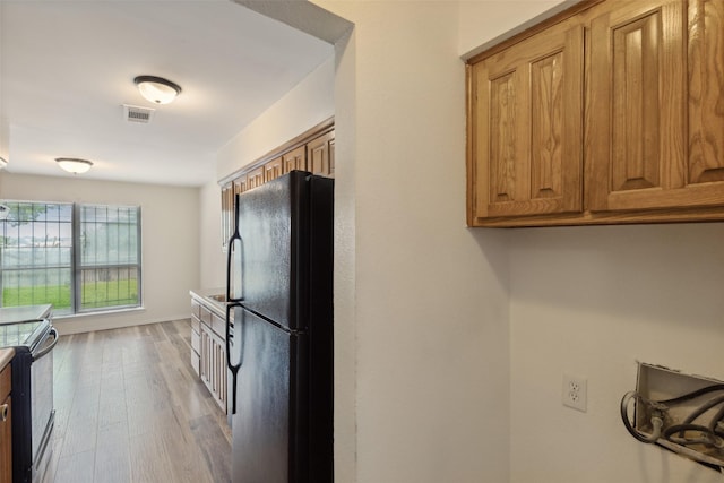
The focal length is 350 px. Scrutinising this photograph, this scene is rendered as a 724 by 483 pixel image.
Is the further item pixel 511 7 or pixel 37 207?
pixel 37 207

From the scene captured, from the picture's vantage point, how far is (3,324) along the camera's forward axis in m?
2.26

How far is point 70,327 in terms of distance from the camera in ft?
17.4

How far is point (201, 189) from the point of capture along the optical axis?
634 cm

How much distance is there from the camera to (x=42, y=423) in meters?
2.26

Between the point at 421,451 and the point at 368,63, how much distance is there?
1222 mm

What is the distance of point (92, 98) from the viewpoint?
7.68 feet

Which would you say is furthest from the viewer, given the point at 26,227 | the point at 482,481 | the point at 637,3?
the point at 26,227

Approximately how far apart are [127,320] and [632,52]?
22.7 ft

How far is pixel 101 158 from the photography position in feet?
13.4

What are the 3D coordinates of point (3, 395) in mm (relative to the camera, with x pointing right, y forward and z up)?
(-1676, 1624, -720)

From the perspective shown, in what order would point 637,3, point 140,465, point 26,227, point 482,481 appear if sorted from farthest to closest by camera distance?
1. point 26,227
2. point 140,465
3. point 482,481
4. point 637,3

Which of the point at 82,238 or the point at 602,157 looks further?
the point at 82,238

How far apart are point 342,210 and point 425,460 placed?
2.82 feet

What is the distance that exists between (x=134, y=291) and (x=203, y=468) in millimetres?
4681

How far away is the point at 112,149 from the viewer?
3.69 m

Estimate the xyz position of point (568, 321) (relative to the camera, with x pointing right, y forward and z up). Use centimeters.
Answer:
(73, 123, -28)

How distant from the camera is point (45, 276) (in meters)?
5.18

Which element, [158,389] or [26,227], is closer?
[158,389]

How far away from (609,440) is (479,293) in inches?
23.8

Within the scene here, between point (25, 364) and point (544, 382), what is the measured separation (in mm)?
2454

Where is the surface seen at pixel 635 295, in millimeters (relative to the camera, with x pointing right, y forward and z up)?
(839, 1065, -167)

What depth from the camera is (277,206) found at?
131 centimetres
